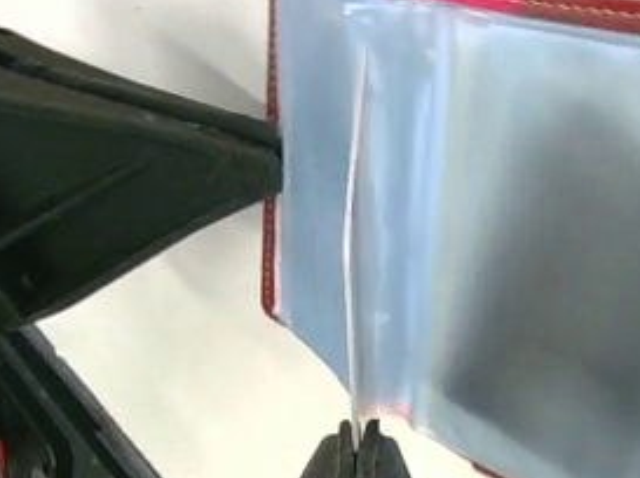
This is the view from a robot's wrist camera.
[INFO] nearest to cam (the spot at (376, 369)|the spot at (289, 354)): The spot at (376, 369).
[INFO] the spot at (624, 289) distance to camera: 16 centimetres.
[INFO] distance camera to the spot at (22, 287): 25 centimetres.
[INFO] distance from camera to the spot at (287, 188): 25 centimetres.
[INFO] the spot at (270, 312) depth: 28 centimetres.
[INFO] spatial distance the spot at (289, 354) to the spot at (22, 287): 8 centimetres.
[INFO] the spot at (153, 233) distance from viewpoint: 25 centimetres.
